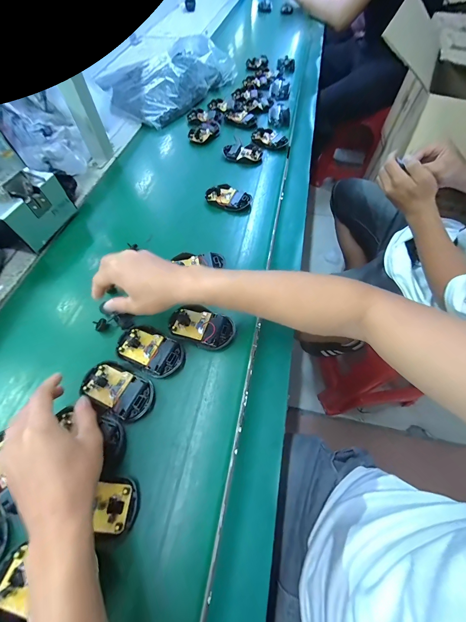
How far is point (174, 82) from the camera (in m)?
0.697
